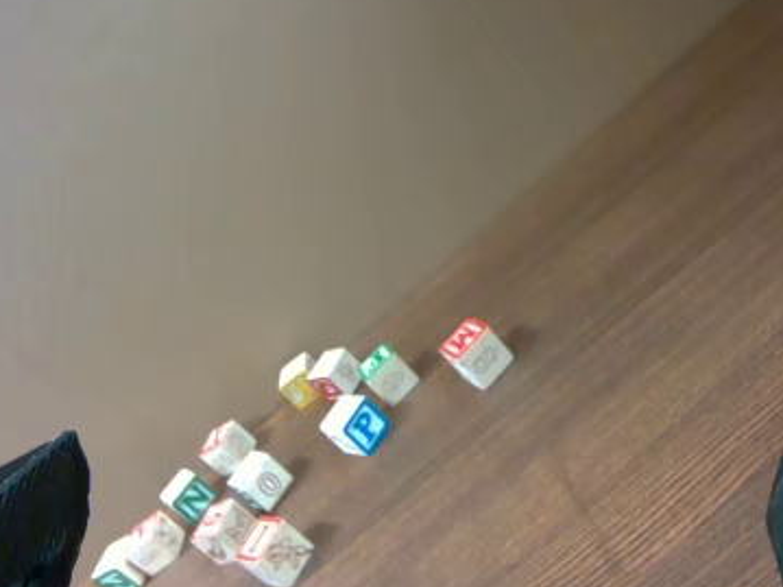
Prompt: the blue-lettered cube located at x=356, y=424 broader than 0.017 meters
Write 1 for yes and 0 for no.
Response: 1

Prompt: Estimate how far from the lens the blue-lettered cube located at x=356, y=424 is. Answer in m. Roughly is fine.
Response: 0.49 meters

